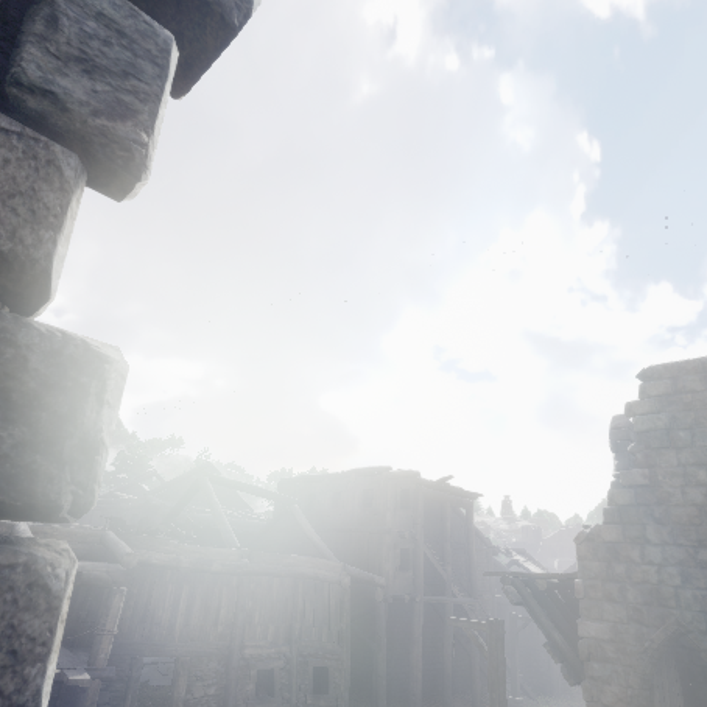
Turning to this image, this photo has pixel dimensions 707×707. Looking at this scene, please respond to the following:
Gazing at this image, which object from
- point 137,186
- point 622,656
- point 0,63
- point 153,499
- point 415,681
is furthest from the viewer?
point 153,499

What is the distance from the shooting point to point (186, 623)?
50.0 ft

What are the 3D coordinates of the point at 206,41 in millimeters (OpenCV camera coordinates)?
(-475, -998, 1684)

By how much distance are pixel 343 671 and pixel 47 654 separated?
20981mm

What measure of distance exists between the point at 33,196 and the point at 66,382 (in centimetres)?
39

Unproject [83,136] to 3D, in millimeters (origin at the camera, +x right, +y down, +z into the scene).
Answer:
(-619, -491, 1179)

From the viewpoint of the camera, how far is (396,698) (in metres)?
22.6

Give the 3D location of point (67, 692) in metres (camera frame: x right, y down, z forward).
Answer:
(-7.63, 9.08, 12.69)

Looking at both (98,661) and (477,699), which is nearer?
(98,661)

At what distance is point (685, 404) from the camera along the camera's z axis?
1118cm

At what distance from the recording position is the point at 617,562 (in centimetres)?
1091

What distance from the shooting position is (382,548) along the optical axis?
72.9 feet

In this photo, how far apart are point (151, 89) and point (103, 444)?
0.91m

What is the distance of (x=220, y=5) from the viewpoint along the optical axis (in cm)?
161

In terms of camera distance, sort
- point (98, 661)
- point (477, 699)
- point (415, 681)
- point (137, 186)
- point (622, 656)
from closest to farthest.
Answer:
point (137, 186) → point (622, 656) → point (98, 661) → point (415, 681) → point (477, 699)

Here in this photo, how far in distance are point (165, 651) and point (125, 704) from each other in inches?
62.9

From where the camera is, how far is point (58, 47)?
118cm

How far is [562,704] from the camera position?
1043 inches

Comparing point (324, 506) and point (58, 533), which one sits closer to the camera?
point (58, 533)

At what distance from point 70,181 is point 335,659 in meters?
21.0

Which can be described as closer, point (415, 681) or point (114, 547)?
point (114, 547)

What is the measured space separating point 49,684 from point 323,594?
20.0 m

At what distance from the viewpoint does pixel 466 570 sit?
29.0 m
